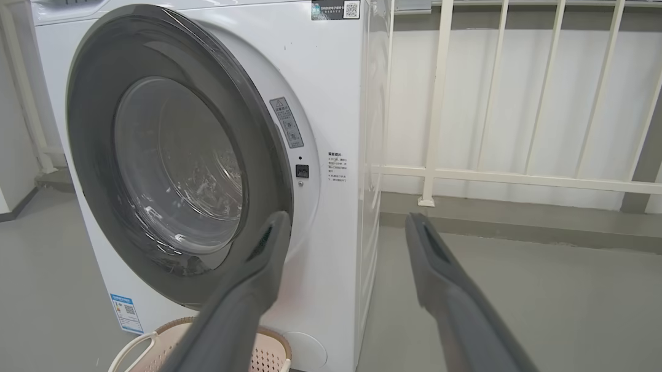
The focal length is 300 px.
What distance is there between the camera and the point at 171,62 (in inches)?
17.03

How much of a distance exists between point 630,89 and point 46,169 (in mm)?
3023

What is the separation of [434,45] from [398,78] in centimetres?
19.4

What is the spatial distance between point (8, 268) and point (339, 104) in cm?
138.1

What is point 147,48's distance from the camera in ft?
1.437

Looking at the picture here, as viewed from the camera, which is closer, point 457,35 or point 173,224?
point 173,224

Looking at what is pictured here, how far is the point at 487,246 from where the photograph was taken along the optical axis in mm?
1155

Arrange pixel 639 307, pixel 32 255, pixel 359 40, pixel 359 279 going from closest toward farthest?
1. pixel 359 40
2. pixel 359 279
3. pixel 639 307
4. pixel 32 255

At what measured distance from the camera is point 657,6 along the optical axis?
106.1cm

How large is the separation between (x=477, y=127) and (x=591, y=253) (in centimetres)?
65.9

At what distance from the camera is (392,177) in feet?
4.825

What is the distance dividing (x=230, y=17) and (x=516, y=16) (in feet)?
4.059

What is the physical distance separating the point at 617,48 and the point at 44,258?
2.375 metres

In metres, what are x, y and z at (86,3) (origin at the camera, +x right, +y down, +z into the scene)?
(-0.392, -0.293, 0.484)

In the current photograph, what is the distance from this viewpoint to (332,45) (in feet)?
1.351

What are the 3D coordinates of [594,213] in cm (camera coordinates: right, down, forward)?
(114.9, 12.2, 126.6)

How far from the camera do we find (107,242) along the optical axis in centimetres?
64.2

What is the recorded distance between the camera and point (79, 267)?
1.052 m

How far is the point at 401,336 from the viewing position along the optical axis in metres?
0.735

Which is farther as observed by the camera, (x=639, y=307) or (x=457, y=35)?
(x=457, y=35)

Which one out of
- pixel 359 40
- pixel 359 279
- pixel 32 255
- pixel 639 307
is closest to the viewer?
pixel 359 40

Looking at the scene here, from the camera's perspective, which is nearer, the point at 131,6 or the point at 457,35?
the point at 131,6

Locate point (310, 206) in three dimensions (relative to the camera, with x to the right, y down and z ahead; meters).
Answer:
(-0.036, 0.035, 0.508)
